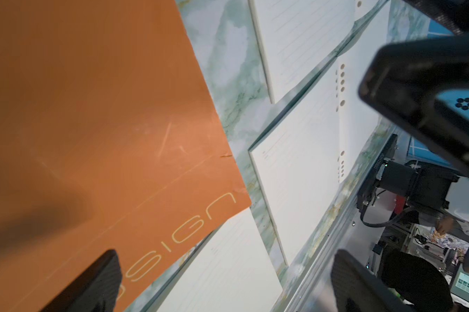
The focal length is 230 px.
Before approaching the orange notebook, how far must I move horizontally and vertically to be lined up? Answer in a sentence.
Relative to where the gripper currently aims, the orange notebook lies 6.9 centimeters to the left and 3.9 centimeters up.
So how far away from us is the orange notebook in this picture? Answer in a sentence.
From the viewpoint of this photo, the orange notebook is 9.7 centimeters away.
